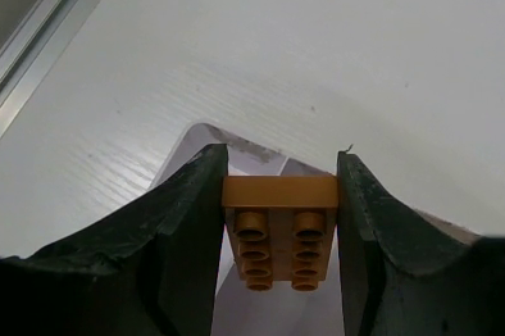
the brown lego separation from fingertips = 0.02 m
